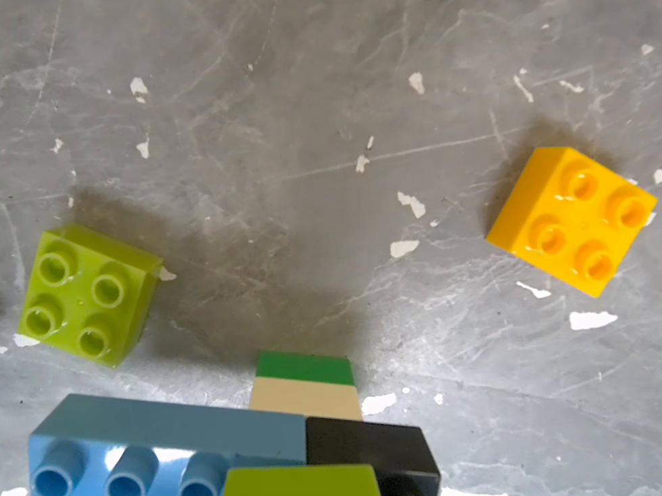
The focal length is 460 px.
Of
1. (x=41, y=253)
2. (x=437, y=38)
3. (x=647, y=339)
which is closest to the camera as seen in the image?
(x=41, y=253)

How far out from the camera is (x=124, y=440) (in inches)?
3.88

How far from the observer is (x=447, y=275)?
0.161 m

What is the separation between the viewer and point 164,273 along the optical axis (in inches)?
5.96

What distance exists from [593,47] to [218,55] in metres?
0.118

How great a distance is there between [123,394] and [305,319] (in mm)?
71

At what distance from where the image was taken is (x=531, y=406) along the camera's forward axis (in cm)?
17.2

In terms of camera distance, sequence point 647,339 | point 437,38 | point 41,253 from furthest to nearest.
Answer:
point 647,339 > point 437,38 > point 41,253

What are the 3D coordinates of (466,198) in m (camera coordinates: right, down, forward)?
(0.045, -0.015, 0.158)

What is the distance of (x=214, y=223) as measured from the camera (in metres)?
0.151

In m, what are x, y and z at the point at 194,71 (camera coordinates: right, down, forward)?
(-0.043, -0.052, 0.143)

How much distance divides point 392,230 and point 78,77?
4.37 inches

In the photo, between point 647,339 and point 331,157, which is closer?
point 331,157

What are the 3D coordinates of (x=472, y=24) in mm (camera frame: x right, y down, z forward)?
(43, -64, 149)

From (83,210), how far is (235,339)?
0.065m

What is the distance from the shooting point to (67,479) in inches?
3.78

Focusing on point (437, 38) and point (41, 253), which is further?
point (437, 38)

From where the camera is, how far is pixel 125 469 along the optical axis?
0.313 ft

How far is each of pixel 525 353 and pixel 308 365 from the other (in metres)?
0.079

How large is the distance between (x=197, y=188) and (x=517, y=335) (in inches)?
4.78

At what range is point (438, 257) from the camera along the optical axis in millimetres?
160

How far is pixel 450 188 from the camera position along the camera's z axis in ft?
0.515
